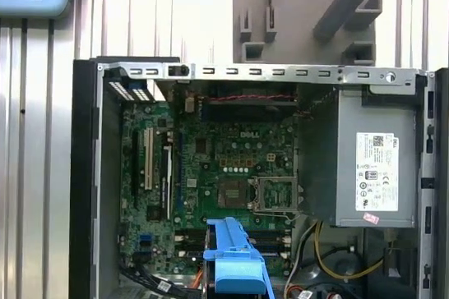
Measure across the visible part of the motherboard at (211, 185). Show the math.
Physical size ≈ 24.5 cm
Edges: (121, 184), (297, 187)
Apparent size = √((297 − 121)² + (187 − 184)²) = 176 px
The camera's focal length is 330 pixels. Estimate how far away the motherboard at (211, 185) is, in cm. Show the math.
Depth = focal length × physical size ÷ apparent size = 330 × 24.5 ÷ 176 = 45.9 cm
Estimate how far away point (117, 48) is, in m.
0.48
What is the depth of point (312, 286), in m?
0.45
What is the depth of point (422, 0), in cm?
48.2
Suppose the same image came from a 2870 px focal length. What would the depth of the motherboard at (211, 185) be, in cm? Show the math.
Depth = focal length × physical size ÷ apparent size = 2870 × 24.5 ÷ 176 = 399.5 cm
